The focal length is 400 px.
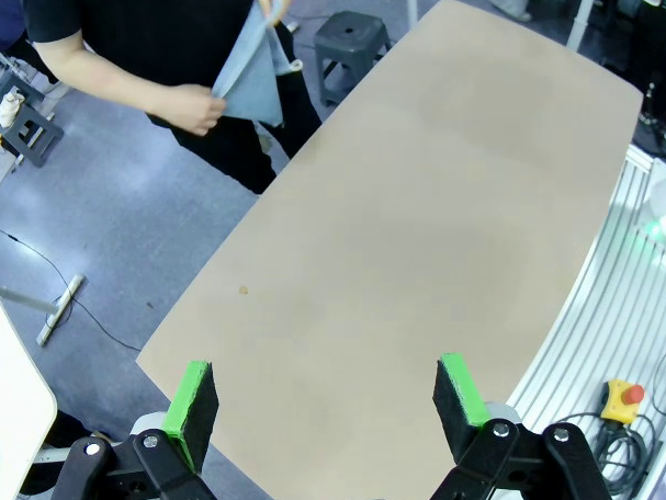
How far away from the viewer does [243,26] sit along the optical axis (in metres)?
0.701

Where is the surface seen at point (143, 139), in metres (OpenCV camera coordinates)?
(-1.153, -0.678, 2.174)

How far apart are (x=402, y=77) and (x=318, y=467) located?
2.679 ft

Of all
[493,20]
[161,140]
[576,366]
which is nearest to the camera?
[576,366]

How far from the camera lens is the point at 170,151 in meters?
2.082

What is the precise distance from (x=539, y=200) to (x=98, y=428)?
2055mm

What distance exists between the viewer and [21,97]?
2.028m

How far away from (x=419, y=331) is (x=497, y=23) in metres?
0.815

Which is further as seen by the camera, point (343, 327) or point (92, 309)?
point (92, 309)

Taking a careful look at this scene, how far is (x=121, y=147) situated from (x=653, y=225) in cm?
262.4

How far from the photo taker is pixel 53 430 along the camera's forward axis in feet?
4.466

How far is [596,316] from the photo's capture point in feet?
2.361

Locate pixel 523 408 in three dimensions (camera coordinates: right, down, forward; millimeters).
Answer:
(384, 315, 691)

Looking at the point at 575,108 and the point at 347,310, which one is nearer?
the point at 347,310

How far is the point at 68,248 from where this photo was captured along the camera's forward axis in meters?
2.018

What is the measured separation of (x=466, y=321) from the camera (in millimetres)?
639

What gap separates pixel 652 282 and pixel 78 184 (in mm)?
2845

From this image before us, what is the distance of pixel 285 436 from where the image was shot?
623mm

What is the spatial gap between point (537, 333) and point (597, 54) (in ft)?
7.224

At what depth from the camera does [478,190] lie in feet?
2.348

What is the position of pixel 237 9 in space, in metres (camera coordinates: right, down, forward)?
(-0.184, -0.473, 0.666)

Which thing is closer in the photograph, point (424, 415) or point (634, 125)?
point (424, 415)

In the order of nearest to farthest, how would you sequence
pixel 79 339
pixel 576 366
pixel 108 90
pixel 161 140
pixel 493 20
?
1. pixel 108 90
2. pixel 576 366
3. pixel 493 20
4. pixel 79 339
5. pixel 161 140
